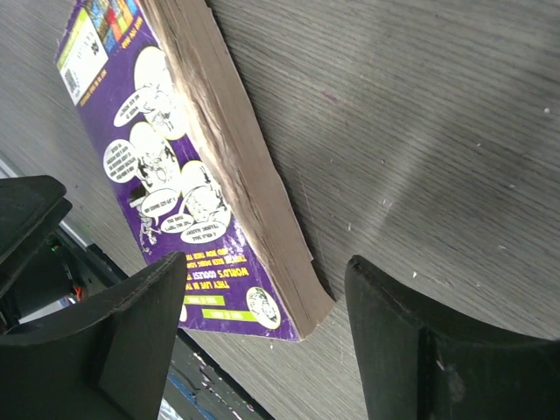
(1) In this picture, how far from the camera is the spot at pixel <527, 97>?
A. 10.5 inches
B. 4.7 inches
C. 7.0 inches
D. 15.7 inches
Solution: B
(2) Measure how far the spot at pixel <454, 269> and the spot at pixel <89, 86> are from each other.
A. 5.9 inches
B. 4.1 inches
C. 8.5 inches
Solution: C
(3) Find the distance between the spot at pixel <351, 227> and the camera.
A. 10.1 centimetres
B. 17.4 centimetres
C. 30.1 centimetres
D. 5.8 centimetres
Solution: B
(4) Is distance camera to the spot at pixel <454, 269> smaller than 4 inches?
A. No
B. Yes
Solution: A
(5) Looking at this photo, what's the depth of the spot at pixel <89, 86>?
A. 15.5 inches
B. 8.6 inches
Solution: B
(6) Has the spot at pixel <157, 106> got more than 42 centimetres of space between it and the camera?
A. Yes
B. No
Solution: B
